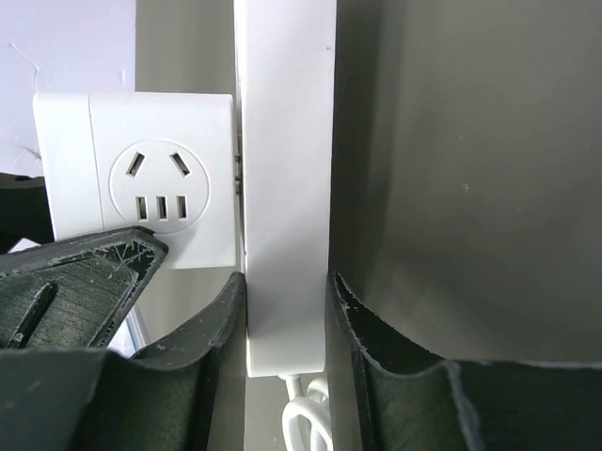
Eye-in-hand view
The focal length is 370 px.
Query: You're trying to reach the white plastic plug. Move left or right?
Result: Confirmed: left.
